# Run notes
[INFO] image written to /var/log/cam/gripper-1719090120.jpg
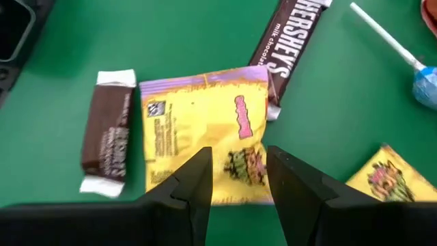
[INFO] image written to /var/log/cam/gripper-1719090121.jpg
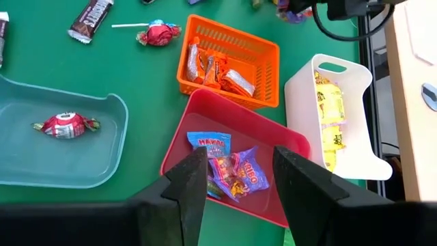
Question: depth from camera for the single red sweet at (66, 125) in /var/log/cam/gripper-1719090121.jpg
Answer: Roughly 25.3 centimetres from the viewpoint.

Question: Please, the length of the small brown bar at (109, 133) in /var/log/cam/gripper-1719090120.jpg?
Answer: I'd say 7.7 centimetres.

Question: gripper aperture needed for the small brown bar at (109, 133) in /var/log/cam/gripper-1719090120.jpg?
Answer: Just about 2.6 centimetres.

